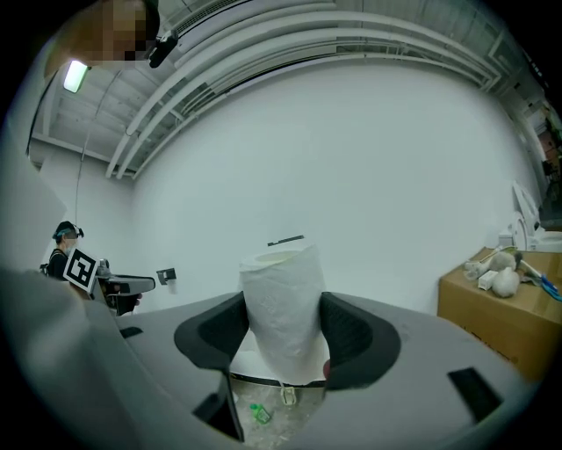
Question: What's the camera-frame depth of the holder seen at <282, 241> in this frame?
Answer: 72.4 cm.

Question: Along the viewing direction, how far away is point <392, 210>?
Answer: 59.7 cm.

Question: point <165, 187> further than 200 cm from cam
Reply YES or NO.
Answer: NO.

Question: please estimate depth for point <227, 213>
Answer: 84.2 cm.

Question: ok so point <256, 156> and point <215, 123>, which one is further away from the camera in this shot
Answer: Point <215, 123>.

